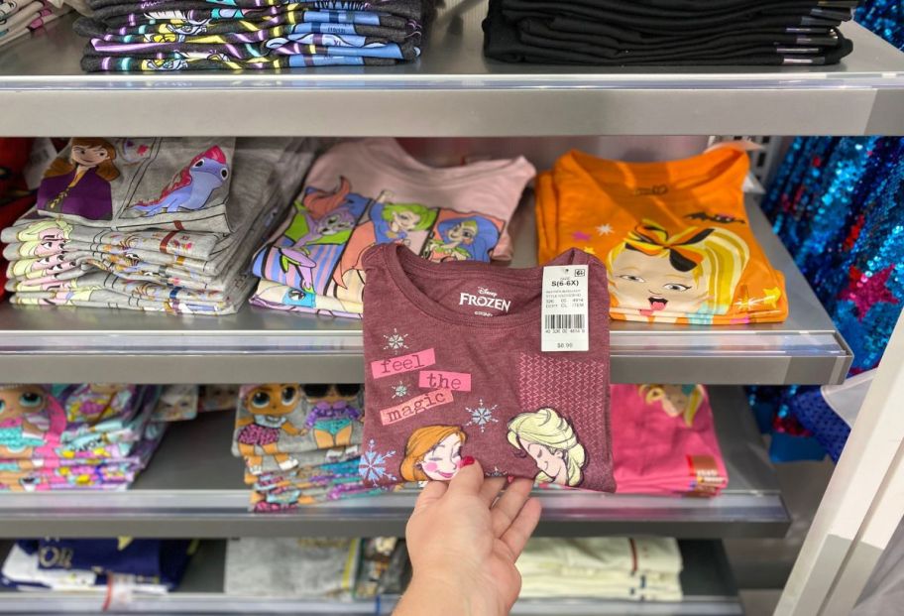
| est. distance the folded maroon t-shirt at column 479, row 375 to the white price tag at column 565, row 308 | 9.5 cm |
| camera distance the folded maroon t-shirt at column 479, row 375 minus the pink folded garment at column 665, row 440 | -20.3 cm |
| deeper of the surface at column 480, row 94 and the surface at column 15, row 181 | the surface at column 15, row 181 |
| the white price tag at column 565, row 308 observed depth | 94.0 cm |
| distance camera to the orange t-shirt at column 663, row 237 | 104.7 cm |
